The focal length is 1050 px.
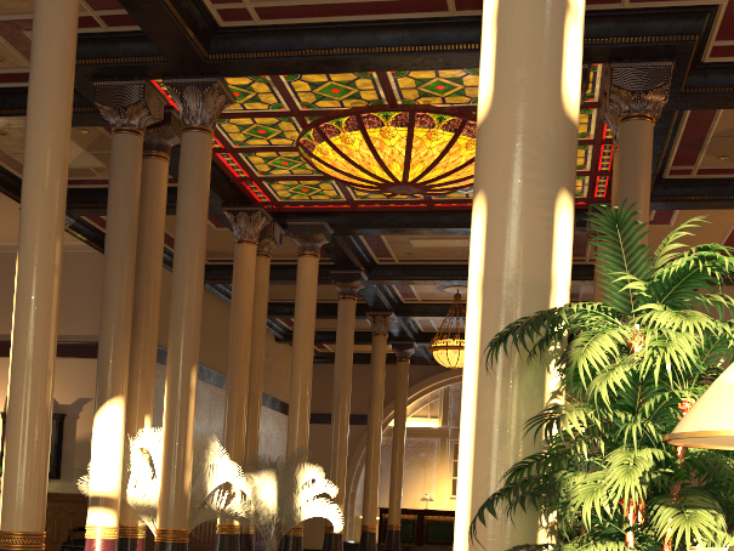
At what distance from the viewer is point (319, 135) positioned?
46.4 feet

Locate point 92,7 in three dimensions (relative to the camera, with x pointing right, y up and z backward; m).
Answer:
(-2.84, 2.66, -11.44)

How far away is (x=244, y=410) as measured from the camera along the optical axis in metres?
16.4

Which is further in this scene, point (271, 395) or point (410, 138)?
point (271, 395)

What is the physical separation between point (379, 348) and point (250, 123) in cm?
1114

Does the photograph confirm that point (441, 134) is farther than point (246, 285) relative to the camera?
No

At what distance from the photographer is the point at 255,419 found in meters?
17.2

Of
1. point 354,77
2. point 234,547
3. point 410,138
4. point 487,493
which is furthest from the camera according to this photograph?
point 234,547

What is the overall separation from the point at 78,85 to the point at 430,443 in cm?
2204

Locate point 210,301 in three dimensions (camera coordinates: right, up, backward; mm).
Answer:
(-3549, -604, -24234)

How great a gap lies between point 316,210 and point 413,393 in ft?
52.2

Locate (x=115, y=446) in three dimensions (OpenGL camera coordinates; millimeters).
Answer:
(-2782, -1879, -11610)

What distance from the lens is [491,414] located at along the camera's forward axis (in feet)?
11.4

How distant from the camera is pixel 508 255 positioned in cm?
359

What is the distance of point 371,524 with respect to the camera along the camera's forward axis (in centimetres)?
2381

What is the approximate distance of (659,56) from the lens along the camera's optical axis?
444 inches

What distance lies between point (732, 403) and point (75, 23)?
7.81 m

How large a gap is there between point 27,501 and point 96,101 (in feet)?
18.6

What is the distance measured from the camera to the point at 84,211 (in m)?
17.7

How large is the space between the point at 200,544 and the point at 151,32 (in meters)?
14.8

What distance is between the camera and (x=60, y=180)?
864cm

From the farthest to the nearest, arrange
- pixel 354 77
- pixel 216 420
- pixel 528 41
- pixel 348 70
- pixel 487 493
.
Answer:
pixel 216 420 > pixel 354 77 > pixel 348 70 > pixel 528 41 > pixel 487 493

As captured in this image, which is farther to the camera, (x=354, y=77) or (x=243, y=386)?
(x=243, y=386)
